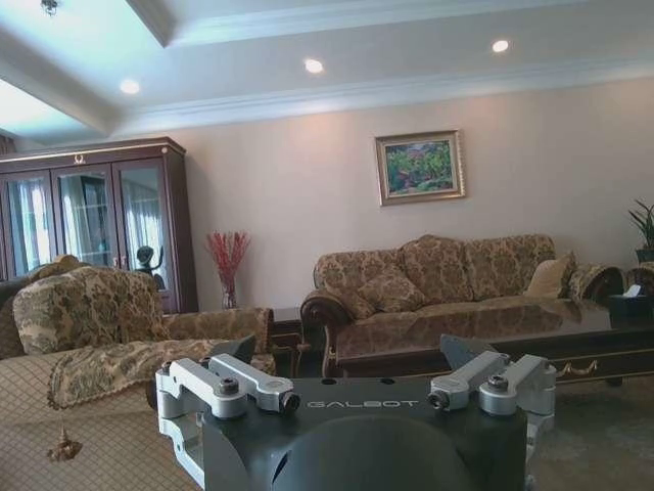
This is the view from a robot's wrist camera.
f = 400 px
* **measured depth of point x=470, y=113:** 3.8 m
* **point x=103, y=260 distance to camera:** 3.3 m
* **estimated depth of point x=282, y=344:** 2.9 m
